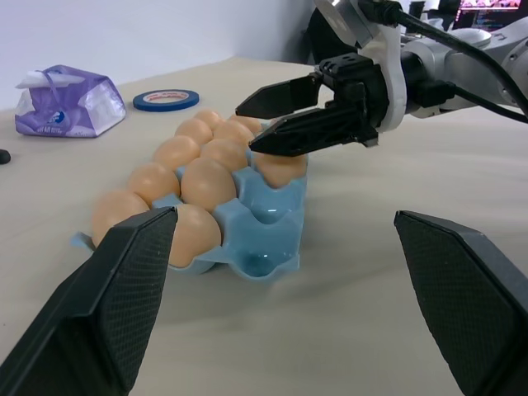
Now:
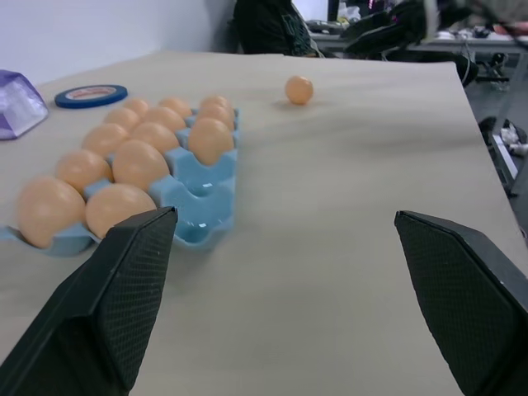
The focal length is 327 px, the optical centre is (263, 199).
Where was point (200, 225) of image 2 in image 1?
[264, 256]
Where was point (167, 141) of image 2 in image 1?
[236, 160]
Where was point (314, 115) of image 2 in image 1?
[387, 138]
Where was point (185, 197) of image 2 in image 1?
[250, 225]
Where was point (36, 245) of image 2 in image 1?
hidden
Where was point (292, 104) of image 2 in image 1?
hidden
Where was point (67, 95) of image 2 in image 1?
[144, 97]
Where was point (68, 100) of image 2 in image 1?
[144, 102]
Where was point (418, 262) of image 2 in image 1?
on the gripper
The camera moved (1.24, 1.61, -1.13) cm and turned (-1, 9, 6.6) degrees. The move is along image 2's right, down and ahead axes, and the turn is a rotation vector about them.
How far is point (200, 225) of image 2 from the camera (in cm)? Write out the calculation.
Same point in image 1: (264, 256)
Lens distortion: small
With the camera's turn undone = (264, 256) rotated by (1, -9, -6.6) degrees = (219, 253)
Disparity in y = 253 - 225 = 28 px
Pixels from centre = 253 - 199 = 54 px
Depth = (focal length × move down - pixels from centre × move ahead) / disparity = (327 × 1.61 - 54 × (-1.13)) / 28 = (526.47 - (-61.02)) / 28 = 587.49 / 28 = 21.0 cm
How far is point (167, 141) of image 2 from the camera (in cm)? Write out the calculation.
Same point in image 1: (236, 160)
Lens distortion: small
With the camera's turn undone = (236, 160) rotated by (1, -9, -6.6) degrees = (178, 160)
Disparity in y = 160 - 141 = 19 px
Pixels from centre = 160 - 199 = -39 px
Depth = (focal length × move down - pixels from centre × move ahead) / disparity = (327 × 1.61 - (-39) × (-1.13)) / 19 = (526.47 - 44.07) / 19 = 482.4 / 19 = 25.4 cm
